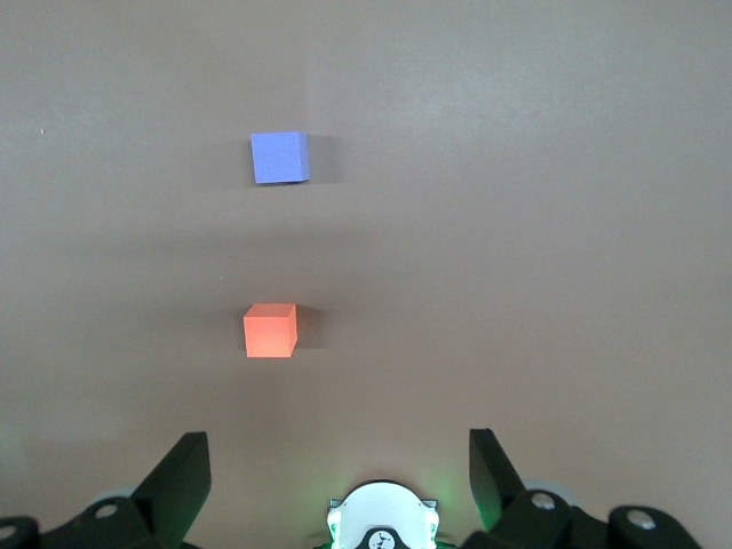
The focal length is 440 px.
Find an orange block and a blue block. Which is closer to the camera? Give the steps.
Orange block: pixel (270, 323), depth ~ 60.7 cm
Blue block: pixel (280, 153), depth ~ 54.6 cm
Compare the depths: 54.6 < 60.7
Closer to the camera: blue block
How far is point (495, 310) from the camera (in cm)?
65.2
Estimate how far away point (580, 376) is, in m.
0.676
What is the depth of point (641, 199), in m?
0.602
